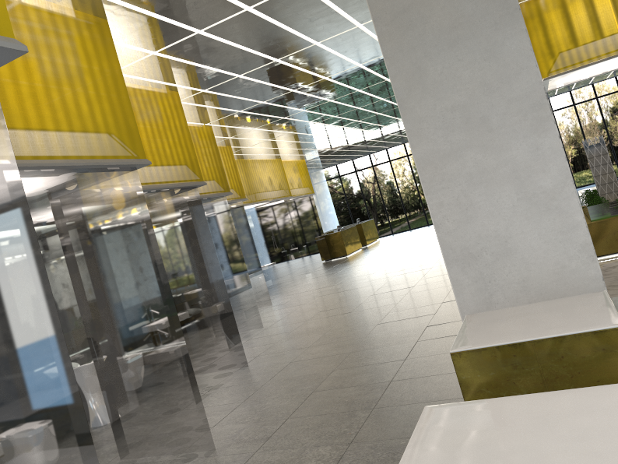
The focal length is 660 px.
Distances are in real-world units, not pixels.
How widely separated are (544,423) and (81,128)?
5.60 metres

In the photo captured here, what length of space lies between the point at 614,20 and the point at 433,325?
7567mm

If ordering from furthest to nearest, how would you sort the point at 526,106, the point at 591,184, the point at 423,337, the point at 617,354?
1. the point at 591,184
2. the point at 423,337
3. the point at 526,106
4. the point at 617,354

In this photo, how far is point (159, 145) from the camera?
40.5 ft

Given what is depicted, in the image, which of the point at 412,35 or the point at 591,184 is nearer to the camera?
the point at 412,35

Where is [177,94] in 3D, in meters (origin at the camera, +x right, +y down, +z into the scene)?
(-2.71, -2.87, 13.63)

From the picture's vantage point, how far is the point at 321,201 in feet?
156

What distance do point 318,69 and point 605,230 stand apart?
7169mm

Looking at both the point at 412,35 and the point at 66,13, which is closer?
the point at 66,13

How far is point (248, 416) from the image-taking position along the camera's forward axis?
990 cm

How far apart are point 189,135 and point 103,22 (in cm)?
526

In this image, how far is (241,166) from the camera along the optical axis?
28.7 metres

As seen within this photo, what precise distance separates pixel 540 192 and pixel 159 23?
5488mm

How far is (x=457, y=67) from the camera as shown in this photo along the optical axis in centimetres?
889

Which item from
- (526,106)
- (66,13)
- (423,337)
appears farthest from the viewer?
(423,337)

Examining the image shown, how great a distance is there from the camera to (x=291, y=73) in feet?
50.9

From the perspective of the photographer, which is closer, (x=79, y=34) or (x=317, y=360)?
(x=79, y=34)

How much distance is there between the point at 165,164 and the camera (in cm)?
1238

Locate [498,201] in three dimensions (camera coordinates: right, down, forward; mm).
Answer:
(2257, -378, 8922)

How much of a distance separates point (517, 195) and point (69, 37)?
5767mm

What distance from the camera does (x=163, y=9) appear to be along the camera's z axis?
29.4 ft

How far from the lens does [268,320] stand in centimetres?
2015

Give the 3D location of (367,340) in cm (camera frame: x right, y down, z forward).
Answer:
(108, 212, 1354)
